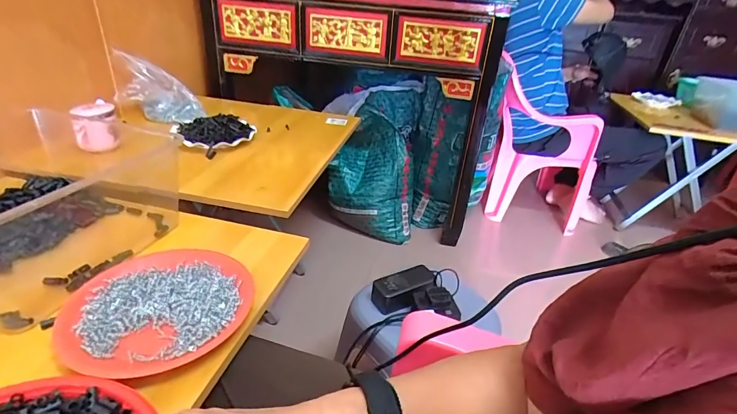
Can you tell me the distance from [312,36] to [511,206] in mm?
1099

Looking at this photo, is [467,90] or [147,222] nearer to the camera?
[147,222]

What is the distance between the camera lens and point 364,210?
4.784 ft

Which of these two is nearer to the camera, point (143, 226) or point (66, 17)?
point (143, 226)

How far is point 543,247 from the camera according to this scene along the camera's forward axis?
5.396ft

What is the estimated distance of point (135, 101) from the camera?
3.268ft

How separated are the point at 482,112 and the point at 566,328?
115.2 centimetres

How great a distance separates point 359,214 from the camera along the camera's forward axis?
1.474m

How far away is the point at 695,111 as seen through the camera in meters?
1.593

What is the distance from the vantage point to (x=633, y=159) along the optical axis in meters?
1.446

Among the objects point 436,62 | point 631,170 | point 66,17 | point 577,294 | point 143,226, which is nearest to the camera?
point 577,294

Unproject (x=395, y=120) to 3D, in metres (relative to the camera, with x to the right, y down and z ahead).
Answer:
(0.105, -0.336, 1.490)

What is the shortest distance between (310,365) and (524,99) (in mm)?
1380

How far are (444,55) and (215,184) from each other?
80.2 cm

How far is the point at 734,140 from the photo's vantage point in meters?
1.400

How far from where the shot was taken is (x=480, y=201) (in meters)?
1.603

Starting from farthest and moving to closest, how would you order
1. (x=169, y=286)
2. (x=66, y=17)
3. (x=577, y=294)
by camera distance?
(x=66, y=17), (x=169, y=286), (x=577, y=294)

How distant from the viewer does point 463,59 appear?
1.180 meters

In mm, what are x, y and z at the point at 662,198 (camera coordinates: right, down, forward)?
(1215, -35, 1587)

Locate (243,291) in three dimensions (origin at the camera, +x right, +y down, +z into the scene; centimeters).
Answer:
(-15.1, 10.2, 46.9)

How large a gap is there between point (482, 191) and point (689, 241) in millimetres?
1394

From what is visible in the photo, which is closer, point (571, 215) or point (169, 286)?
point (169, 286)

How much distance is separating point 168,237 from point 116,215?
0.363 ft
